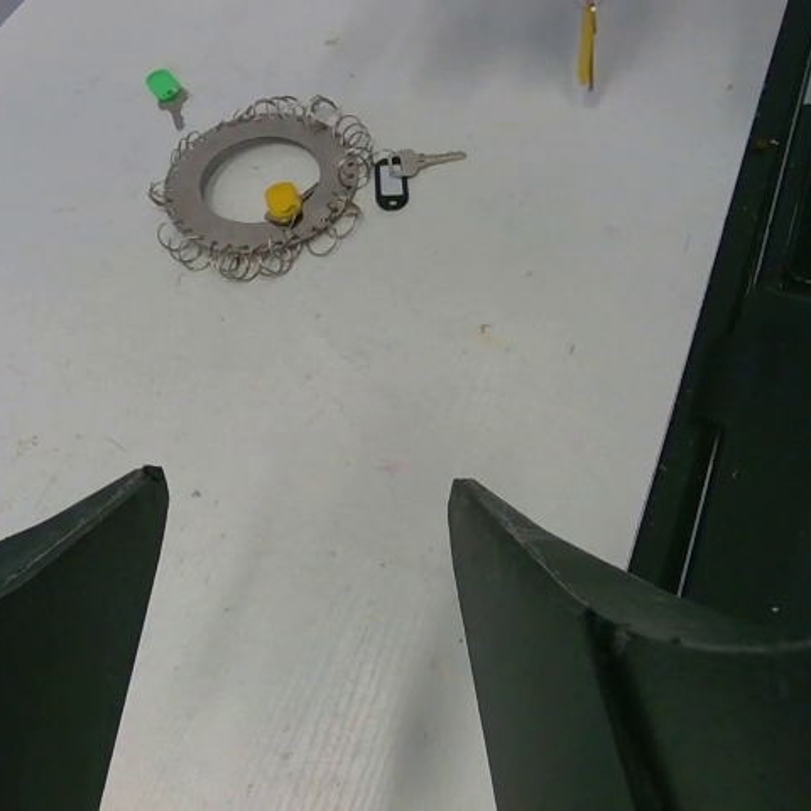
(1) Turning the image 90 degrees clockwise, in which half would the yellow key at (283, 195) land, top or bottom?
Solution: Top.
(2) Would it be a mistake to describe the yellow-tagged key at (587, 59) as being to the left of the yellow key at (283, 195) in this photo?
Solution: Yes.
